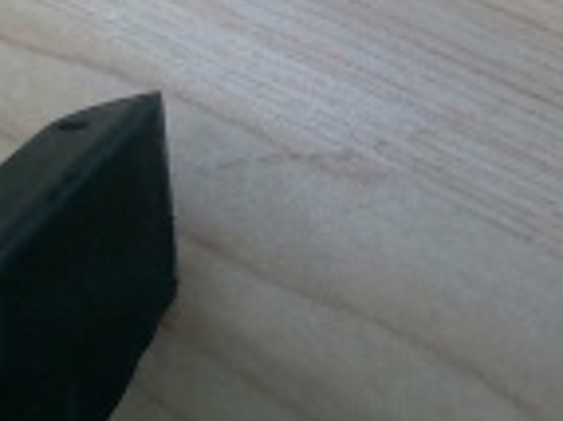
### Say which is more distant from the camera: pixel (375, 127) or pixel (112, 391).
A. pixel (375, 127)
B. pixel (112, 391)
A

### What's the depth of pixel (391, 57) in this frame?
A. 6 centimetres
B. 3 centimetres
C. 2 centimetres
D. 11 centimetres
D

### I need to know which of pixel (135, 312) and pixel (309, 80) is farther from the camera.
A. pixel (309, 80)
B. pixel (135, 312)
A

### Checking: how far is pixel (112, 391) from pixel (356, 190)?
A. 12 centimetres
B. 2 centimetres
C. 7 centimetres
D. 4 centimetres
D

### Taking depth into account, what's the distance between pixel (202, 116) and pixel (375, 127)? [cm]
2 centimetres

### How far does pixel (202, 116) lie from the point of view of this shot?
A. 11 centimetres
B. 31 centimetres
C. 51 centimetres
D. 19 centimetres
A

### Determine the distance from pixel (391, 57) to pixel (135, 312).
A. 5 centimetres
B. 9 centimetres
A

